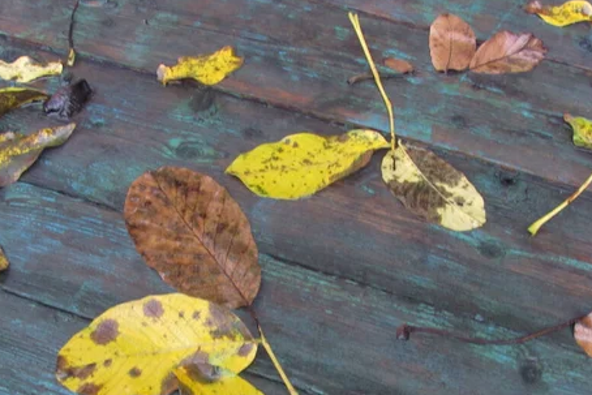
Input: depth of the yellow leaf near (153, 346)
In millimetres, please. No need to be exact. Say it as you would aloud.
Output: three hundred fifty-nine millimetres
Input: Say the depth of the pale yellow leaf near (304, 162). In millimetres, please. No need to be exact. Say it as you would aloud.
Output: four hundred ten millimetres
Input: How long would a straight line from the yellow leaf near (153, 346) to the pale yellow leaf near (304, 162) be in millimetres? No need to be exact. Say it as you would aloud.
Output: one hundred twenty-two millimetres
